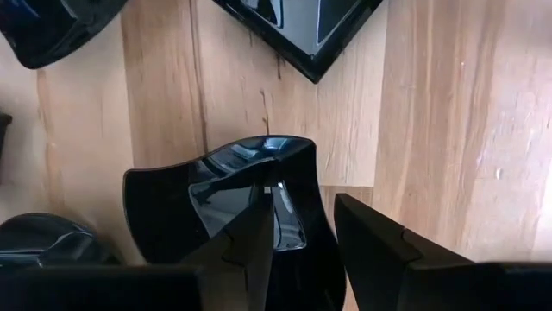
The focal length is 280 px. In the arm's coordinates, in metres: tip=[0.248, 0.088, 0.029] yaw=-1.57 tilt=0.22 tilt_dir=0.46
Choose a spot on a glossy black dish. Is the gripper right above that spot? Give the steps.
Glossy black dish: pixel (48, 27)
Spot straight below the gripper: (308, 178)
Gap right in the picture ≈ -0.109 m
Gap up in the picture ≈ 0.070 m
Picture right, in the arm's axes = (cos(yaw), sin(yaw)) = (cos(-1.57), sin(-1.57)) = (0.001, -1.000)
Picture up, in the arm's axes = (-sin(yaw), cos(yaw)) = (1.000, 0.001)
Move = gap right × picture right + gap up × picture up = -0.109 × (0.001, -1.000) + 0.070 × (1.000, 0.001) = (0.070, 0.109) m
New position = tip + move = (0.248, 0.088) + (0.070, 0.109) = (0.318, 0.197) m
Length of the move = √(0.070² + 0.109²) = 0.130 m
Lined up (within 0.02 m)? 0.130 ≥ 0.02, so no
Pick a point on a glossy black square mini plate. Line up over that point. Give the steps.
Glossy black square mini plate: pixel (309, 28)
Spot straight below the gripper: (308, 178)
Gap right in the picture ≈ -0.001 m
Gap up in the picture ≈ 0.072 m
Picture right, in the arm's axes = (cos(yaw), sin(yaw)) = (cos(-1.57), sin(-1.57)) = (0.001, -1.000)
Picture up, in the arm's axes = (-sin(yaw), cos(yaw)) = (1.000, 0.001)
Move = gap right × picture right + gap up × picture up = -0.001 × (0.001, -1.000) + 0.072 × (1.000, 0.001) = (0.072, 0.001) m
New position = tip + move = (0.248, 0.088) + (0.072, 0.001) = (0.320, 0.089) m
Length of the move = √(0.072² + 0.001²) = 0.072 m
Lined up before the move (within 0.02 m)? 0.072 ≥ 0.02, so no
